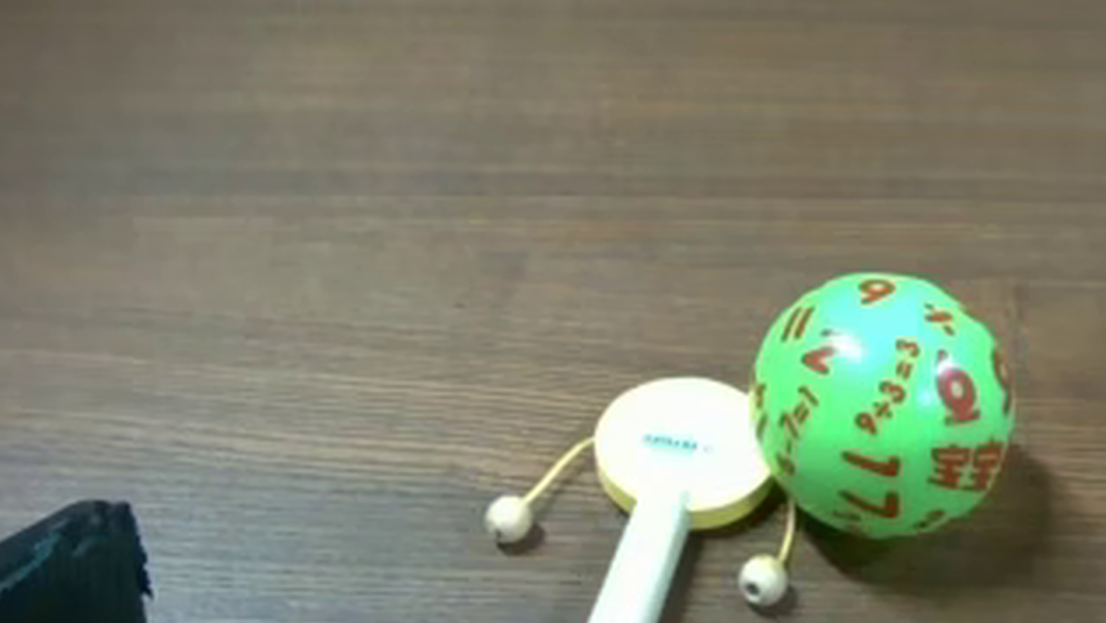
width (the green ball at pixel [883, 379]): 6.2cm.
